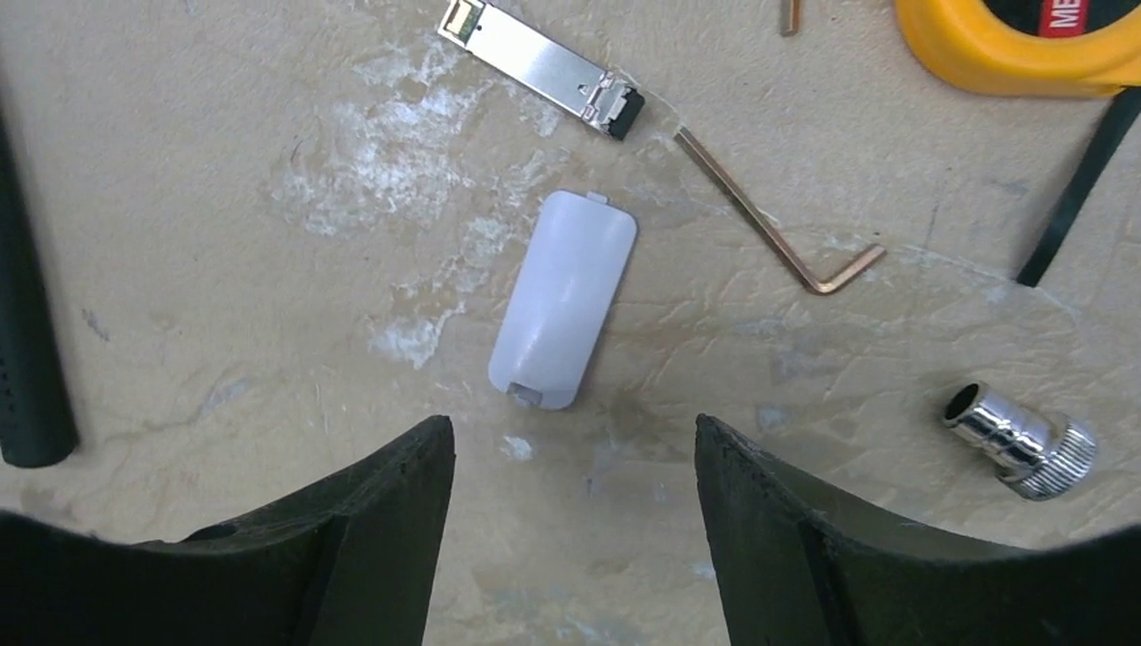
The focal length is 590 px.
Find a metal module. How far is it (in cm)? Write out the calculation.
Location: (538, 61)
Edges: (527, 88), (553, 41)
Apparent size = √((553 − 527)² + (88 − 41)²) = 54 px
Physical size ≈ 1.3 cm
Depth = focal length × physical size ÷ apparent size = 590 × 1.3 ÷ 54 = 14.2 cm
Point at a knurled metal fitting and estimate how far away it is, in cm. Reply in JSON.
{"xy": [1023, 438], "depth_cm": 14.6}
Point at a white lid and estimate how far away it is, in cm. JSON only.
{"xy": [563, 299], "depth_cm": 16.6}
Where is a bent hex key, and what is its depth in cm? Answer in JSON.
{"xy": [773, 240], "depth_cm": 15.7}
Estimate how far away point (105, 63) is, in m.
0.18
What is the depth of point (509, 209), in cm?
16.9
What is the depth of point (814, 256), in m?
0.16
